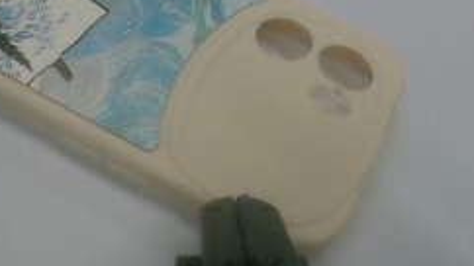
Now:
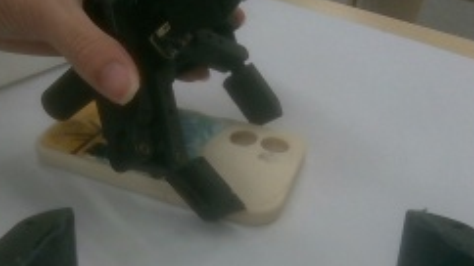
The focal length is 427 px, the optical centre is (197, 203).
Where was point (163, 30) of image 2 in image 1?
out of view
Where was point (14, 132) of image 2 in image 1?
out of view
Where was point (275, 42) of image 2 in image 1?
out of view
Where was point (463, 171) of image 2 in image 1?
out of view
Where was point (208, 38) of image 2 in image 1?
out of view
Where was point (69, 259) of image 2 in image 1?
on the gripper
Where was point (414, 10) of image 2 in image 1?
out of view
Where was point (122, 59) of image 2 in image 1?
out of view
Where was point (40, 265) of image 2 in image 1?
on the gripper
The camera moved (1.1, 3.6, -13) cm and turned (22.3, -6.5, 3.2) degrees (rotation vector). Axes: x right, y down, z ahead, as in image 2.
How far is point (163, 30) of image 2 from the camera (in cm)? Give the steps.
In image 1: out of view, so can't triangulate
Estimated depth ≈ 20.0 cm
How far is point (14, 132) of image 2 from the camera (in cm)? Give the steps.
In image 1: out of view, so can't triangulate
Estimated depth ≈ 30.5 cm
